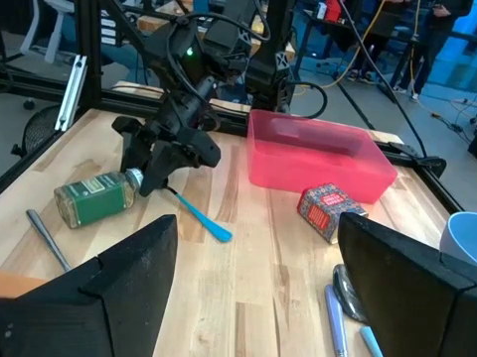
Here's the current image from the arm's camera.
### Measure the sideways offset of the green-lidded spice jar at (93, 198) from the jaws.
Left 17.9 centimetres.

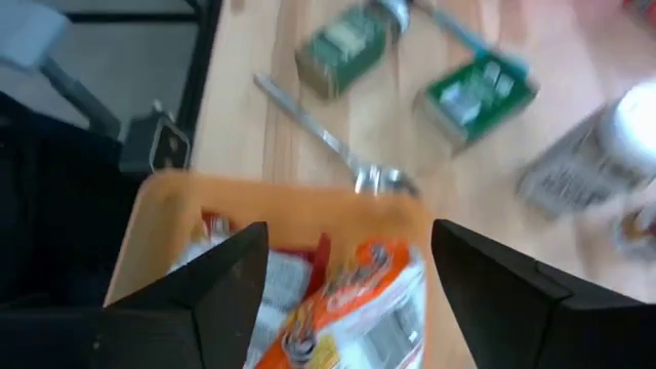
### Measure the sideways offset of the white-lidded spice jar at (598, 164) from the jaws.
Right 14.7 centimetres.

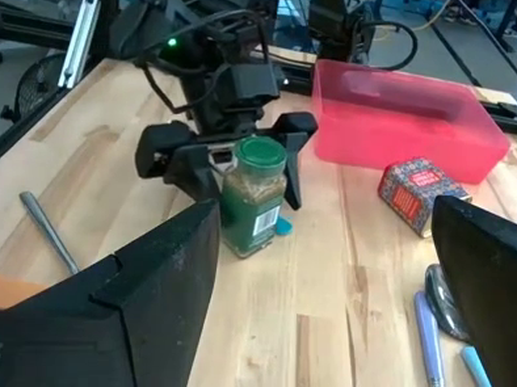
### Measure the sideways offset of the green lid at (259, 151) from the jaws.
Left 4.1 centimetres.

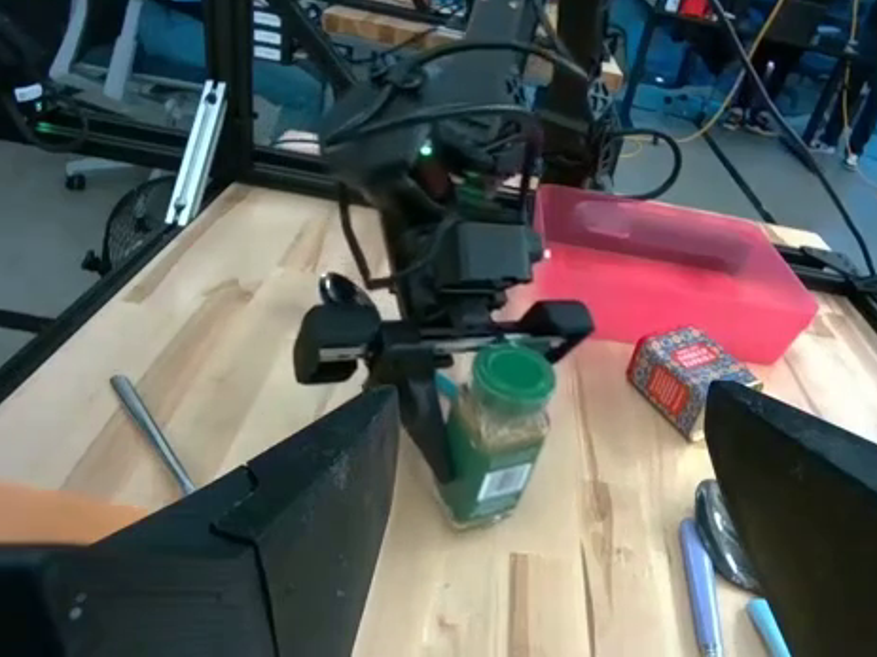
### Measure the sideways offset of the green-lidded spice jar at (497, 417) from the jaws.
Left 1.6 centimetres.

